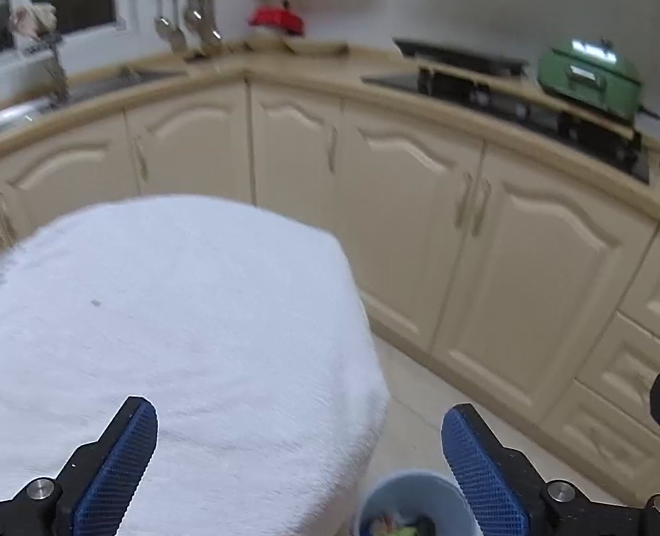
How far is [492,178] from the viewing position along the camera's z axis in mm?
833

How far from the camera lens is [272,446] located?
11.77 inches

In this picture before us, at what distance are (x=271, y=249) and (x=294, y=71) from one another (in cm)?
85.0

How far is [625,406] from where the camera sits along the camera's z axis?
0.765 metres

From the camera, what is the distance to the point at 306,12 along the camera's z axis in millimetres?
1588

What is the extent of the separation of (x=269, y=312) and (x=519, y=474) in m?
0.361

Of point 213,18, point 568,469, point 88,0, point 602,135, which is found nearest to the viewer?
point 602,135

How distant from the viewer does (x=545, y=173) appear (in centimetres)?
73.8

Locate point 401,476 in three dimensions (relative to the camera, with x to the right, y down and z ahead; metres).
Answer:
(0.157, 0.431, 0.776)

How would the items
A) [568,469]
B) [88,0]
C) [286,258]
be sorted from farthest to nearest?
[88,0], [568,469], [286,258]

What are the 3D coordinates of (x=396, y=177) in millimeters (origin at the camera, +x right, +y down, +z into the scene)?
(170, -231, 1021)

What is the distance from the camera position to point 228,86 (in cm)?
119.9

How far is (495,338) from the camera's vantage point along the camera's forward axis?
3.307ft

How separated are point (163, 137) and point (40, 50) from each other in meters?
0.662

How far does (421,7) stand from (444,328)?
1.120 metres

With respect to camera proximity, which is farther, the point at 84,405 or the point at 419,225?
the point at 419,225

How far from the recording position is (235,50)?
1636 millimetres

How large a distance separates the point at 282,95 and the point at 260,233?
2.573 feet

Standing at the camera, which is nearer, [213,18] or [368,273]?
[368,273]

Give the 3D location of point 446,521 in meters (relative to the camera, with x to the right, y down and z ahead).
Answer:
(0.253, 0.520, 0.714)

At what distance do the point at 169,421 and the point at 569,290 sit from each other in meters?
0.829

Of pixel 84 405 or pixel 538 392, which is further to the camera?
pixel 538 392

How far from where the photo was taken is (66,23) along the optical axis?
1.180 m
